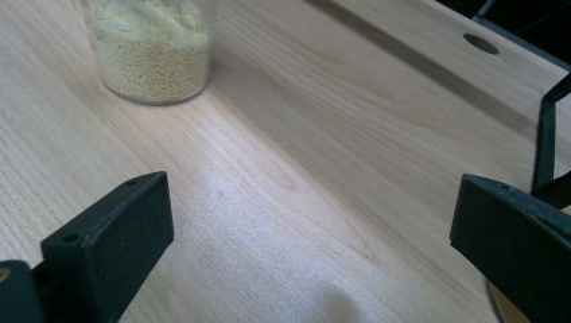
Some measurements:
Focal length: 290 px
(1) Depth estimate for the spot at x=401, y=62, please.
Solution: Approximately 268 millimeters
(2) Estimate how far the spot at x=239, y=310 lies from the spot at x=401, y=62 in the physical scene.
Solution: Approximately 252 millimeters
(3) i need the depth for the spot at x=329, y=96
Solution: Approximately 201 millimeters
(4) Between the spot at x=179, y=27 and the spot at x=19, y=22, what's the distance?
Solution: Approximately 110 millimeters
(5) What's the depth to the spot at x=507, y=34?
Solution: Approximately 1483 millimeters
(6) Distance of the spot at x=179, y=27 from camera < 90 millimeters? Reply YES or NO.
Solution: NO
